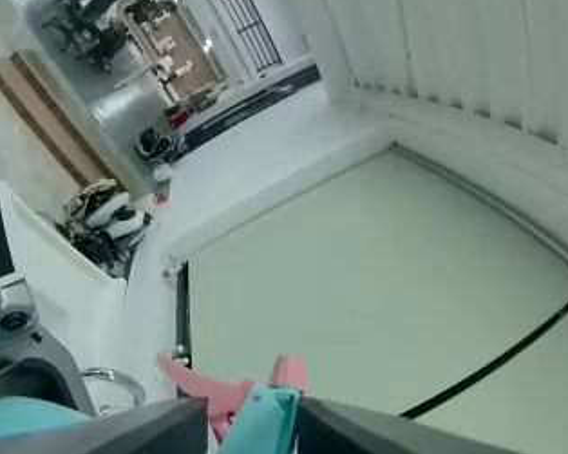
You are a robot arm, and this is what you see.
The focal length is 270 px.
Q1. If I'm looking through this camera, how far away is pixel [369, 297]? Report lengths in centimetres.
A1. 140.8 cm

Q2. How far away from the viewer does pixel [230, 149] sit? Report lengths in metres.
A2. 3.506 m

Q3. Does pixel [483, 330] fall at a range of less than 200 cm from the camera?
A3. yes

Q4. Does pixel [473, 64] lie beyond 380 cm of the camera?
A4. no

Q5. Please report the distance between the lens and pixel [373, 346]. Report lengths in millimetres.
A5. 1200 mm

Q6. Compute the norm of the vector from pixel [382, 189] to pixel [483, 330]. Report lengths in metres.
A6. 1.256 m

